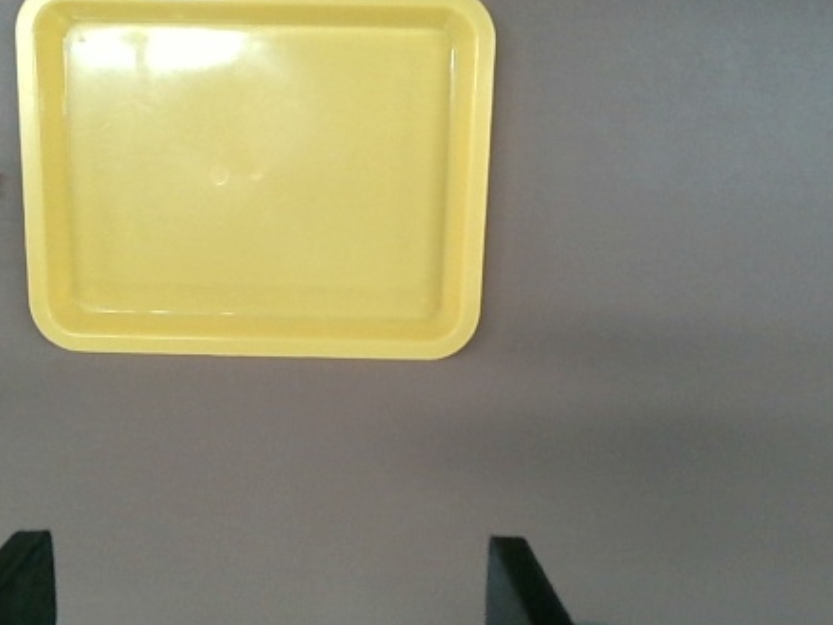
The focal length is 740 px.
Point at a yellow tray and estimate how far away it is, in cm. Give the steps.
Position in the image: (256, 157)
Endpoints: (22, 164), (486, 173)
Size in the image = √((486 − 22)² + (173 − 164)²) = 464 px
Actual size ≈ 33.5 cm
Depth = focal length × actual size ÷ size in the image = 740 × 33.5 ÷ 464 = 53.4 cm
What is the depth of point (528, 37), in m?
0.535
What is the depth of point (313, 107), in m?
0.546
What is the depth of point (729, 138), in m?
0.545
